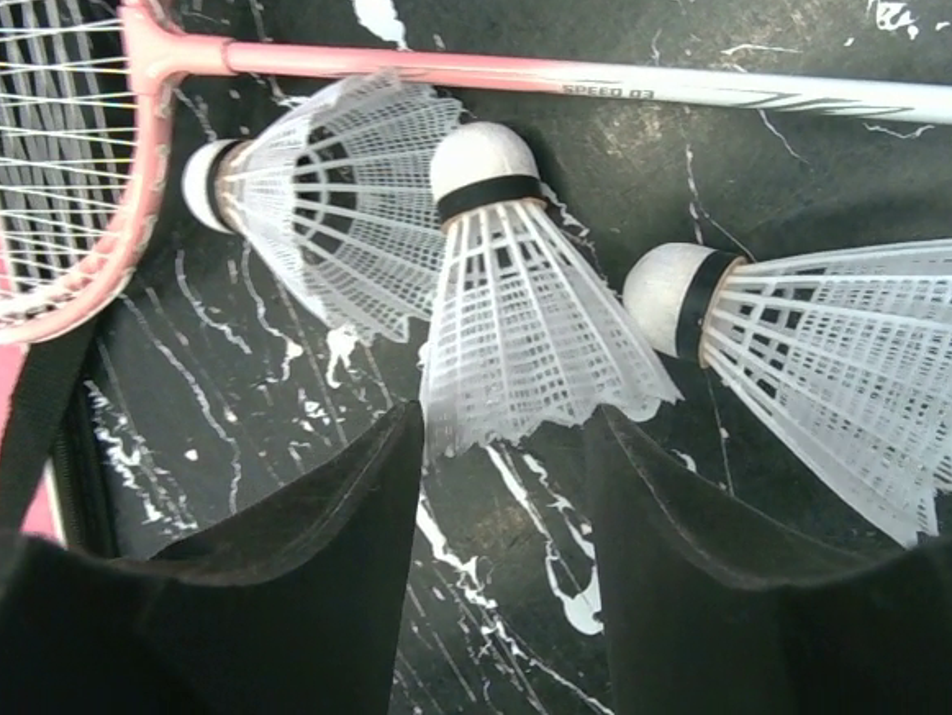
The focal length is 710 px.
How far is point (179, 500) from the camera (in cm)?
26.3
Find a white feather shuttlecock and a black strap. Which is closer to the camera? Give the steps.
White feather shuttlecock: pixel (541, 355), depth ≈ 15.6 cm
Black strap: pixel (48, 377), depth ≈ 25.2 cm
Depths: 15.6 < 25.2
Closer: white feather shuttlecock
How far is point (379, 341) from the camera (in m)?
0.215
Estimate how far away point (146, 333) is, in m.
0.246
